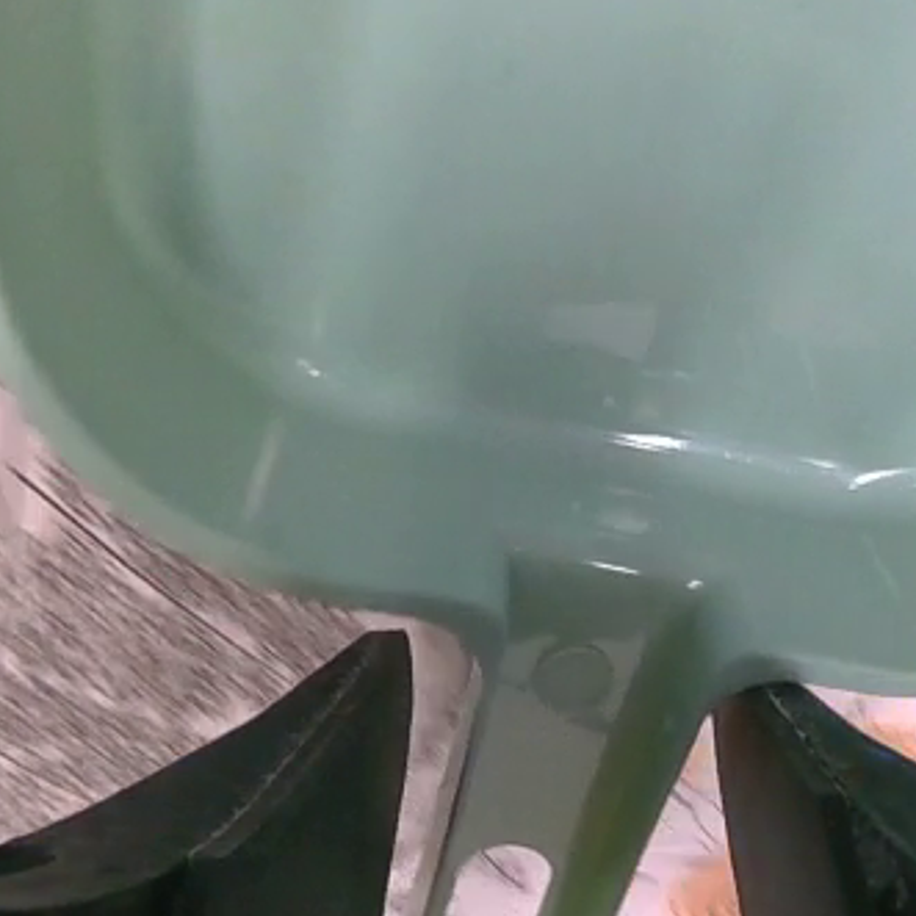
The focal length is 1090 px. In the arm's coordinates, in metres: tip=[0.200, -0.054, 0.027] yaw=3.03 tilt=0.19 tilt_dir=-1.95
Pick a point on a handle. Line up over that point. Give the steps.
Handle: at (596, 701)
Spot straight below the gripper: (560, 664)
Offset right in the image: about 0.005 m
Offset up in the image: about 0.005 m (as if seen from straight overhead; perspective puts the point's pixel below the landing spot)
Image right, in the arm's axes = (cos(yaw), sin(yaw)) = (cos(3.03), sin(3.03)) = (-0.994, 0.111)
Image up, in the arm's axes = (-sin(yaw), cos(yaw)) = (-0.111, -0.994)
Move = offset right * image right + offset up * image up = 0.005 * (-0.994, 0.111) + 0.005 * (-0.111, -0.994) = (-0.006, -0.004) m
Goal = tip + move = (0.200, -0.054) + (-0.006, -0.004) = (0.194, -0.058) m
Distance to move = sqrt((-0.006)^2 + (-0.004)^2) = 0.007 m
Lined up already (within 0.02 m)? 0.007 < 0.02, so yes
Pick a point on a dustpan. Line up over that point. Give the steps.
Dustpan: at (693, 280)
Spot straight below the gripper: (560, 664)
Offset right in the image: about 0.016 m
Offset up in the image: about 0.051 m
Image right, in the arm's axes = (cos(yaw), sin(yaw)) = (cos(3.03), sin(3.03)) = (-0.994, 0.111)
Image up, in the arm's axes = (-sin(yaw), cos(yaw)) = (-0.111, -0.994)
Move = offset right * image right + offset up * image up = 0.016 * (-0.994, 0.111) + 0.051 * (-0.111, -0.994) = (-0.022, -0.049) m
Goal = tip + move = (0.200, -0.054) + (-0.022, -0.049) = (0.178, -0.103) m
Distance to move = sqrt((-0.022)^2 + (-0.049)^2) = 0.054 m
Lined up already (within 0.02 m)? 0.054 >= 0.02, so no
